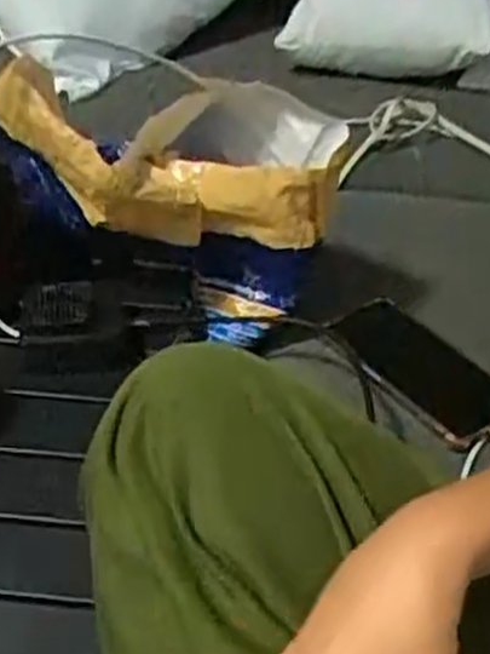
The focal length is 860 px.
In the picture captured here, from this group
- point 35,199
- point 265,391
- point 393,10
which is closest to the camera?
point 265,391

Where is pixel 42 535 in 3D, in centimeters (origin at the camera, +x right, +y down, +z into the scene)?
(-13.0, 13.4, 53.5)

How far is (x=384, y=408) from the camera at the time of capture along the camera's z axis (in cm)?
67.3

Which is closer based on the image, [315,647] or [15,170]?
[315,647]

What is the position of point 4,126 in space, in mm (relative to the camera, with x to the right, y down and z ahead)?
(-187, -153, 679)

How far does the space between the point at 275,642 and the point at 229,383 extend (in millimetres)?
130

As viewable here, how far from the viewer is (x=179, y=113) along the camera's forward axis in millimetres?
704

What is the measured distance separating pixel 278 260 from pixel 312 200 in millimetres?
92

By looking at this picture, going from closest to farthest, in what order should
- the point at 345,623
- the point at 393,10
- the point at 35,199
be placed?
the point at 345,623 → the point at 35,199 → the point at 393,10

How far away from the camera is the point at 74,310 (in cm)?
67.2

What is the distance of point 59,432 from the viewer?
60.9cm

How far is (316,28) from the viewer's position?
3.558ft

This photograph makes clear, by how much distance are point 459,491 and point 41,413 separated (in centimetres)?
35.2

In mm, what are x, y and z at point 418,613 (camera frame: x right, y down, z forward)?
(64, 106, 313)

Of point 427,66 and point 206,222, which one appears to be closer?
point 206,222

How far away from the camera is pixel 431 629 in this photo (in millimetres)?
310

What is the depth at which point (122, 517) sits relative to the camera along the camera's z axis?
404 mm

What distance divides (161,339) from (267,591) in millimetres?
334

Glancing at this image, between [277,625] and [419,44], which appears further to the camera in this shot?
[419,44]

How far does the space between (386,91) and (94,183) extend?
1.931 ft

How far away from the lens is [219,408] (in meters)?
0.42

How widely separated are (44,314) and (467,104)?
67.9cm

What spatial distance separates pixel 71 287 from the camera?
0.68m
